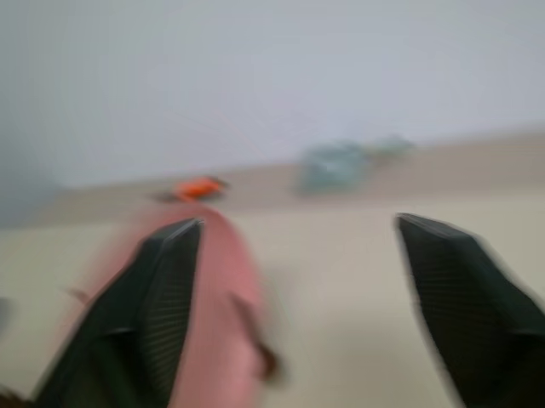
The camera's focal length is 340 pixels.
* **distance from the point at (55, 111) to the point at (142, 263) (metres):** 0.951
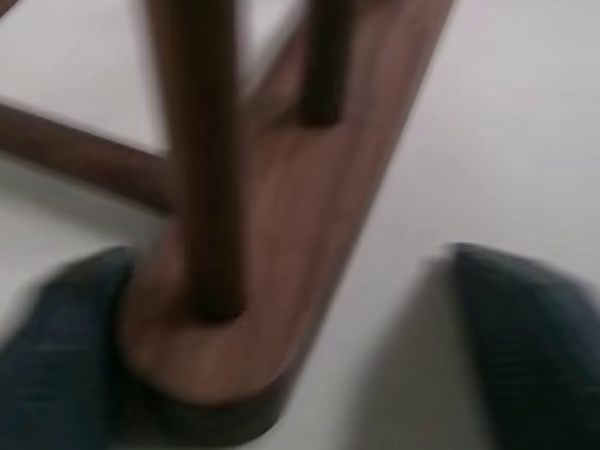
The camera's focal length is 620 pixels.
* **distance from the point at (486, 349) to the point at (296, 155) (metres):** 0.043
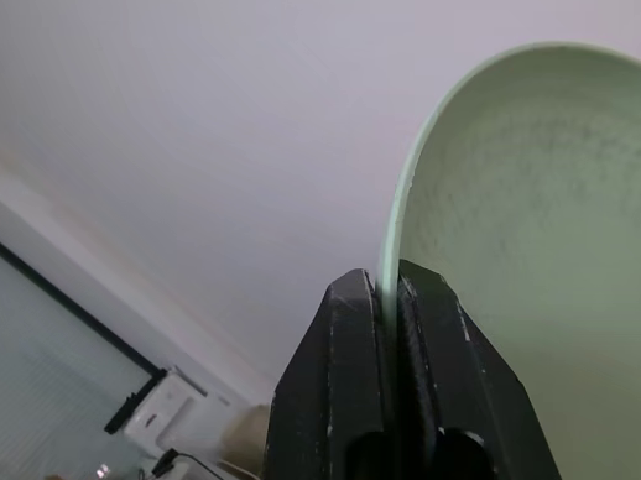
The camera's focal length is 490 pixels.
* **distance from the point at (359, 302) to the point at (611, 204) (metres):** 0.125
